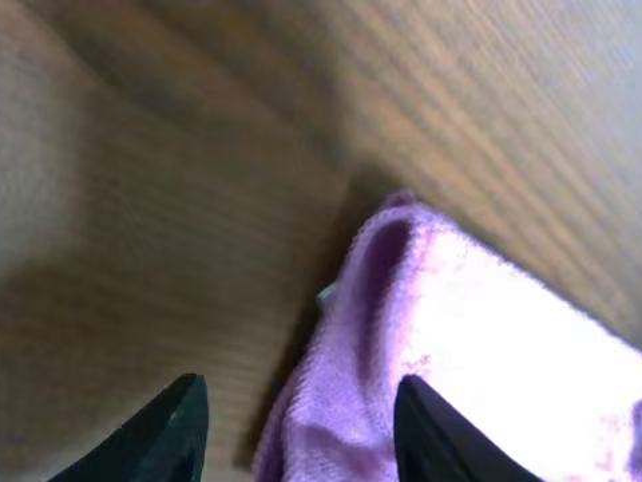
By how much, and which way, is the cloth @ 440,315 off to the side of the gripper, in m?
Something like 0.051 metres to the right.
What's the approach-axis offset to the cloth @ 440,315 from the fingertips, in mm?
The cloth @ 440,315: 55 millimetres.
